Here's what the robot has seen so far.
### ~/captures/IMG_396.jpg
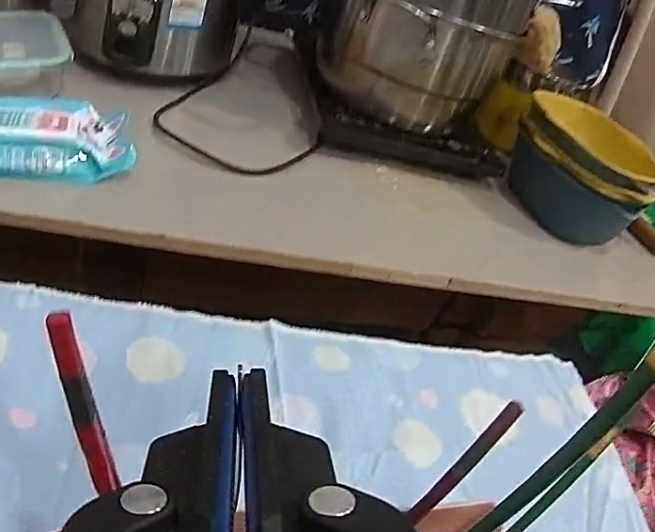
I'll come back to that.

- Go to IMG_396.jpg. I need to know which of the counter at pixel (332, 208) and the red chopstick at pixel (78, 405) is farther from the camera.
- The counter
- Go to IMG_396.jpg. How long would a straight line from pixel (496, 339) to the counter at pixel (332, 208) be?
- 418 millimetres
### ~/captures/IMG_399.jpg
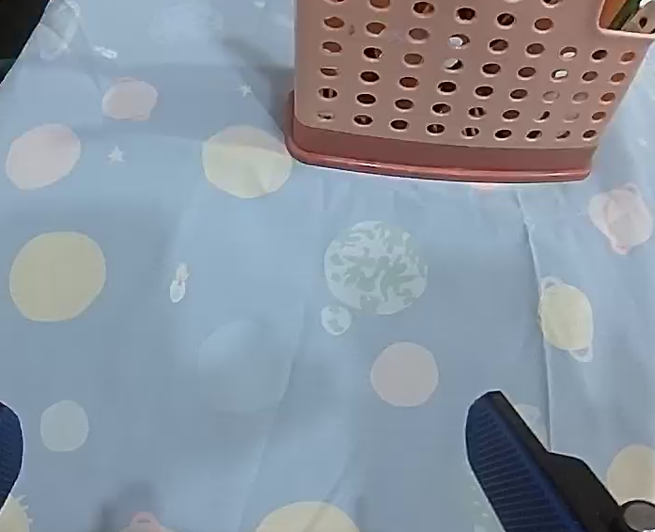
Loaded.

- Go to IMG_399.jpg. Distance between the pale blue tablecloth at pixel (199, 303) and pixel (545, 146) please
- 204 millimetres
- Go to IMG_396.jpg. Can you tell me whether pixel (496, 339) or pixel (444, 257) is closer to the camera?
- Pixel (444, 257)
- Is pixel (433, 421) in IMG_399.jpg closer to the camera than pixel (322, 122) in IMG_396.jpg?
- Yes
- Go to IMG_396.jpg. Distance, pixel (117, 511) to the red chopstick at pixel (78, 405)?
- 104 millimetres
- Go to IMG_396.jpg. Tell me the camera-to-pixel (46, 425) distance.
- 354 millimetres
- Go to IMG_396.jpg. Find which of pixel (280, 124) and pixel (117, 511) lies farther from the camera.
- Pixel (280, 124)
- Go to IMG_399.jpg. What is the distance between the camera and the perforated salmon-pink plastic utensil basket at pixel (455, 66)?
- 259 millimetres
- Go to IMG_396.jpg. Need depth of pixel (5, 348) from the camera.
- 385 millimetres
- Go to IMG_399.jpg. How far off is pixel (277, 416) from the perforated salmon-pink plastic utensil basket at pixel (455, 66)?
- 179 millimetres
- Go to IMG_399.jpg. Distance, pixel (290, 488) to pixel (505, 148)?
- 204 millimetres
